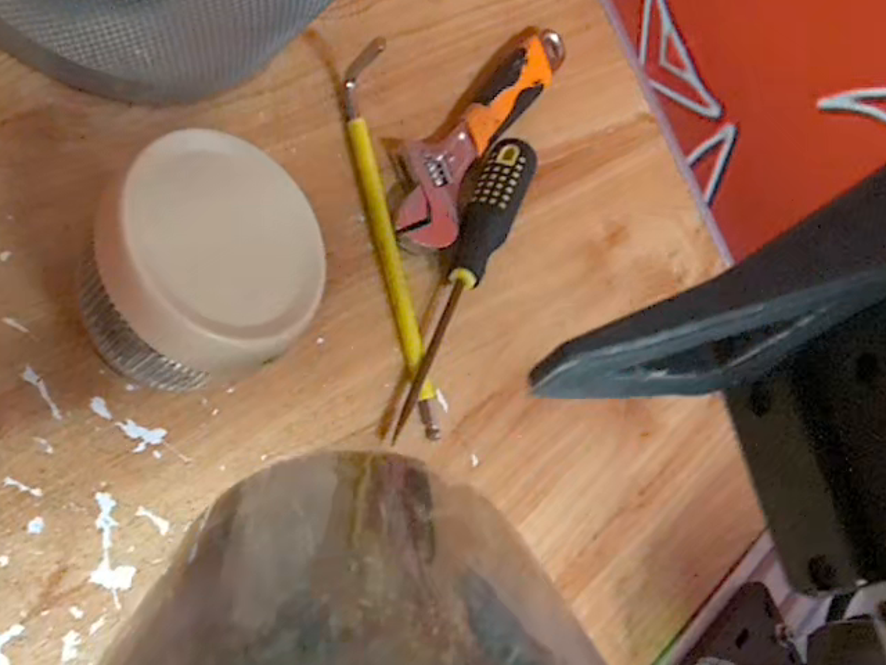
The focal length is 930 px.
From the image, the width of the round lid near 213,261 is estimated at 8 cm.
